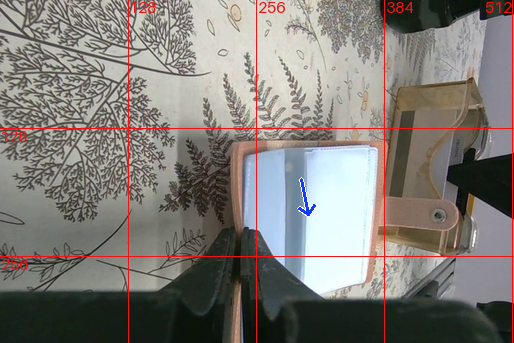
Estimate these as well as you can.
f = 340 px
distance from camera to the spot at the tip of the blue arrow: 0.20 meters.
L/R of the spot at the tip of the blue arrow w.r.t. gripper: Right.
